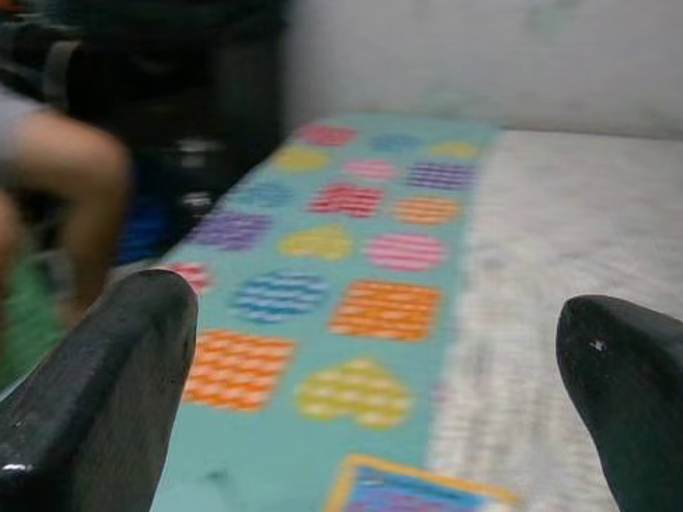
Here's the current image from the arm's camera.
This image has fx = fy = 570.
distance camera point (317, 498)
[a] 50.5 centimetres
[b] 13.4 centimetres
[c] 26.0 centimetres
[d] 6.9 centimetres
[a] 50.5 centimetres
Who's farther from the camera here, point (554, 259) or point (336, 392)?
[a] point (336, 392)
[b] point (554, 259)
[b] point (554, 259)
How far is point (584, 390) from me, looking through this camera?
[a] 36.4 centimetres
[b] 4.7 centimetres
[c] 9.4 centimetres
[d] 18.5 centimetres
[c] 9.4 centimetres
Which of point (259, 218) or point (476, 431) is the shorter distance from the camera?
[a] point (476, 431)
[b] point (259, 218)
[a] point (476, 431)
Taking depth into account, what's the distance between point (259, 218) and point (554, 259)?
[a] 156.2 centimetres
[b] 51.1 centimetres
[c] 89.3 centimetres
[b] 51.1 centimetres
How far do you reckon point (350, 256) is from point (317, 498)?
[a] 46.3 centimetres
[b] 28.9 centimetres
[a] 46.3 centimetres
